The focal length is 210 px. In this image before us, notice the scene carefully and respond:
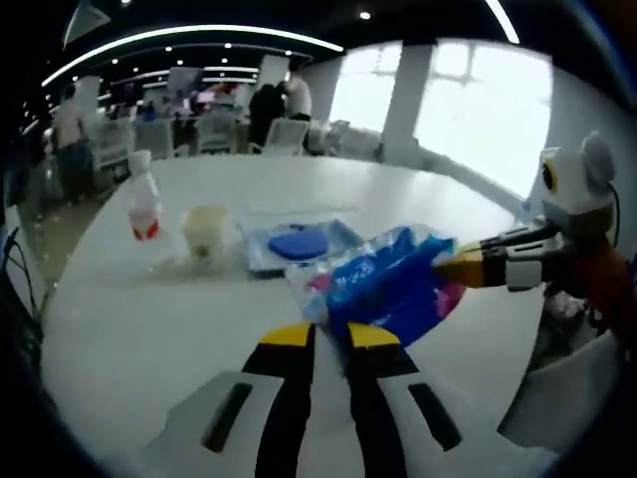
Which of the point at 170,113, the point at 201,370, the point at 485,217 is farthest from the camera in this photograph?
the point at 170,113

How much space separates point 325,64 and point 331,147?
3.233m

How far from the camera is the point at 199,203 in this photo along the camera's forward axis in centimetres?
43.2

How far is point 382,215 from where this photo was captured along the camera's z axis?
22.22 inches

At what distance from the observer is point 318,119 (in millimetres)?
4429

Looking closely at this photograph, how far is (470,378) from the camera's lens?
0.592 ft

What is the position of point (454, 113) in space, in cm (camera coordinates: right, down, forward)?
(152.4, -143.7, 187.5)

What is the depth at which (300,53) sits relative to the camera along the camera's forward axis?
3778mm

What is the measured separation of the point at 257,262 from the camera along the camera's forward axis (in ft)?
0.977

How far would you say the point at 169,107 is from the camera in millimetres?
1899

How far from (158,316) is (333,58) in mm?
5399

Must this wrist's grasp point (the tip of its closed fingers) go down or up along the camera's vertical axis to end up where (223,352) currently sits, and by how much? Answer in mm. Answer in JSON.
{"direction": "down", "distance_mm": 76}

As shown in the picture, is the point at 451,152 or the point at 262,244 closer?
the point at 262,244

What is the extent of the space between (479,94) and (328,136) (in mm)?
2166

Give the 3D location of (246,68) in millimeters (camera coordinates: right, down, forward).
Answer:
(-2168, -4461, 4092)

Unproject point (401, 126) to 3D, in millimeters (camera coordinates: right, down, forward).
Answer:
(1070, -1520, 2607)

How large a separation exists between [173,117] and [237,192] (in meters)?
2.841

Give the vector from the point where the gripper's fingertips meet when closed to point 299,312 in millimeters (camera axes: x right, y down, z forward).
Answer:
(-32, 48, 128)

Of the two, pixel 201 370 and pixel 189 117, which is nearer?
pixel 201 370

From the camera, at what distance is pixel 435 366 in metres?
0.201

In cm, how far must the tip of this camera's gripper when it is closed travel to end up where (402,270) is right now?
7.3

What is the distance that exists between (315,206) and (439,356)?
16.86 inches

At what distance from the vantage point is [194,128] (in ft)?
7.497

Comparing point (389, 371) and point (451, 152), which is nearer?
point (389, 371)

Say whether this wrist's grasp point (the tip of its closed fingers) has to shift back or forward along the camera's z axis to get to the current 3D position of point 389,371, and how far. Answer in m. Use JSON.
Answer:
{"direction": "back", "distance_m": 0.064}

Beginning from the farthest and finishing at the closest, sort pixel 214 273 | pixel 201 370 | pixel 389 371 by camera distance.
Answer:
pixel 214 273
pixel 201 370
pixel 389 371

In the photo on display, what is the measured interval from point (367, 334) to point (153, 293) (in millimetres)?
283
